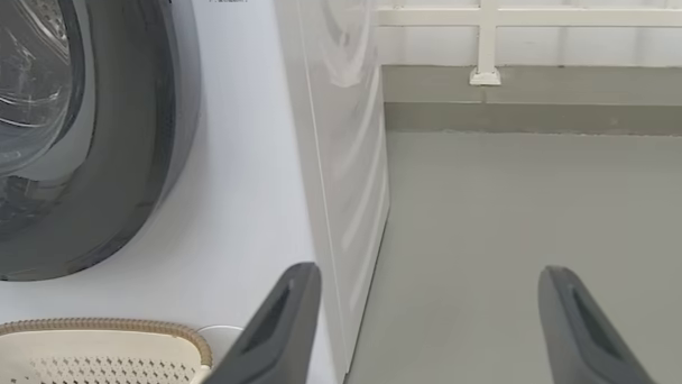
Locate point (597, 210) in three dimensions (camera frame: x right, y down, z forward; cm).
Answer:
(41.8, 3.2, 87.6)

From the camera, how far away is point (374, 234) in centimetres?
80.8

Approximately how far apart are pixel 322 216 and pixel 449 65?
861 millimetres

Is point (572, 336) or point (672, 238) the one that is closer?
point (572, 336)

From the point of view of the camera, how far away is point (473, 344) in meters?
0.673

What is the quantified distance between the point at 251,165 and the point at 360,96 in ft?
0.786

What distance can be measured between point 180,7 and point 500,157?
0.792m

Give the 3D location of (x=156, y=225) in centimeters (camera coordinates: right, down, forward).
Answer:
(-16.4, 3.0, 52.3)

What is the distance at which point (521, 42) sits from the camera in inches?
49.52

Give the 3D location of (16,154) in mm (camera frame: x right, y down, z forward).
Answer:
(-289, -33, 531)

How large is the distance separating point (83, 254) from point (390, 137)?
0.778 m

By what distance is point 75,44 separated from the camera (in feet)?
1.385

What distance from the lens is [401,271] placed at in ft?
2.657

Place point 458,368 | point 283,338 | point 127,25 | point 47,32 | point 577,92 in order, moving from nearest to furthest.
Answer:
point 283,338 < point 127,25 < point 47,32 < point 458,368 < point 577,92

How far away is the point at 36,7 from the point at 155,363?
0.355 m

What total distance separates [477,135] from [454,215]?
31.2 centimetres

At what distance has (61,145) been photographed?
0.477 meters

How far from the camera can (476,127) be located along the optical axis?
116.5 centimetres

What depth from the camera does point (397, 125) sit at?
1.194m

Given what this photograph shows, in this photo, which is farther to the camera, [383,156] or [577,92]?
[577,92]

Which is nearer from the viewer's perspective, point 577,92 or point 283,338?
point 283,338

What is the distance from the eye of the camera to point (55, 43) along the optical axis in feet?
1.642

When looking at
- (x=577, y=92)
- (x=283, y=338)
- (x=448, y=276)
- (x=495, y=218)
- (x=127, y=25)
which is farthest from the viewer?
(x=577, y=92)
